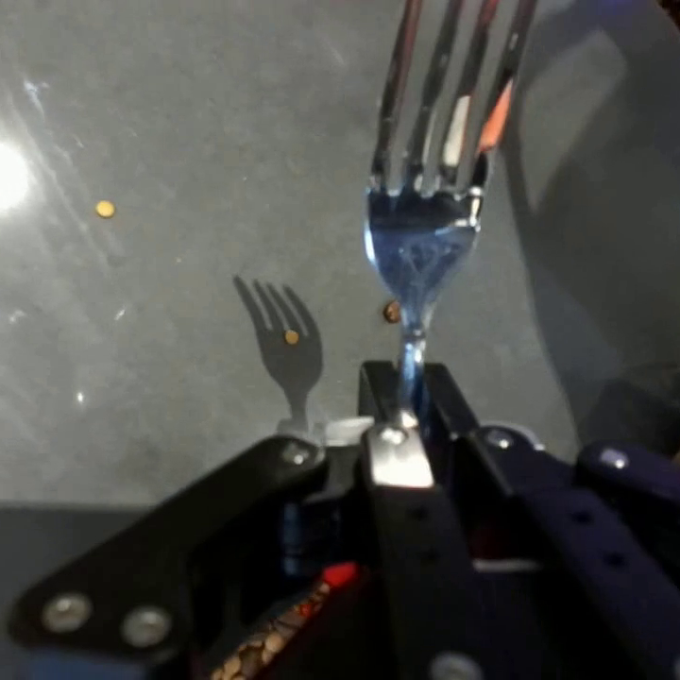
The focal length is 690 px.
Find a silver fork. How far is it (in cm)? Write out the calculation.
Location: (420, 228)
Edge pixels: (367, 189), (479, 216)
Apparent span = sqrt((479 - 367)**2 + (216 - 189)**2) = 115 px
Physical span ~ 2.5 cm
Depth = focal length * physical span / apparent span = 690 * 2.5 / 115 = 15.0 cm
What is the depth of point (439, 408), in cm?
14.4
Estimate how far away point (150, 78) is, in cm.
25.1
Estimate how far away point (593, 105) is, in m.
0.37
